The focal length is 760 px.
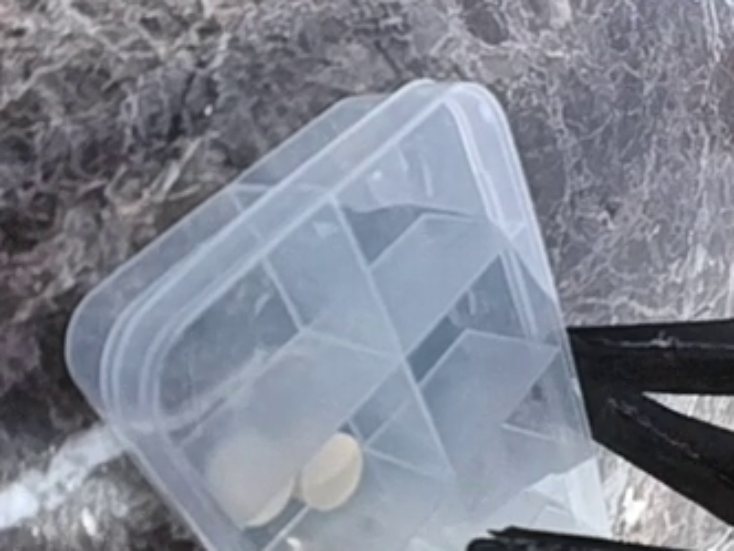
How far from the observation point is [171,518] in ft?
0.32

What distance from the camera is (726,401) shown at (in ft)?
0.89

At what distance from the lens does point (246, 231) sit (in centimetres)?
8.6

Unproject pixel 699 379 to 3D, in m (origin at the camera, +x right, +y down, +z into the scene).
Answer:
(0.058, 0.018, 0.124)

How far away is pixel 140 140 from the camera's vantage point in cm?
8.8

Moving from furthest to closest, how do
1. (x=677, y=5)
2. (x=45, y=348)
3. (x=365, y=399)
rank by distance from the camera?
(x=677, y=5)
(x=365, y=399)
(x=45, y=348)

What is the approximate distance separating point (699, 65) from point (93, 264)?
0.19 meters

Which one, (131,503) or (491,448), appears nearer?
(131,503)

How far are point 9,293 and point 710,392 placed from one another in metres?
0.11

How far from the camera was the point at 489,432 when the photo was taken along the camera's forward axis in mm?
120

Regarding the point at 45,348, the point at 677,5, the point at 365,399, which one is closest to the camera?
the point at 45,348

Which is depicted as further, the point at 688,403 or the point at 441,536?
the point at 688,403

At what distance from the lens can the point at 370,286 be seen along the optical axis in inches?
4.00

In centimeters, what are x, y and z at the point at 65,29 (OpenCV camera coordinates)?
(-3.4, -2.8, 7.9)

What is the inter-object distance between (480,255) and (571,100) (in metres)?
0.06

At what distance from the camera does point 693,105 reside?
209 millimetres

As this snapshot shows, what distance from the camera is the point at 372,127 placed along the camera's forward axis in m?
0.10

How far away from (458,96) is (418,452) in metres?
0.05

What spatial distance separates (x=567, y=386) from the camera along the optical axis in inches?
5.15

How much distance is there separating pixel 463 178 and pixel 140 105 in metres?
0.05

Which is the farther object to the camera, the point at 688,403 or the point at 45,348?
the point at 688,403

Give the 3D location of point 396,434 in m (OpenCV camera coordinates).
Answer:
(0.004, 0.023, 0.108)
